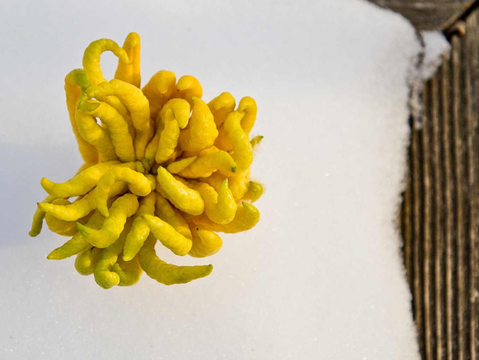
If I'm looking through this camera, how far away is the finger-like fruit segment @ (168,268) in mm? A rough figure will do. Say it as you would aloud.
four hundred twenty-one millimetres
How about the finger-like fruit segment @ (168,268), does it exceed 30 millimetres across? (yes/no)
no
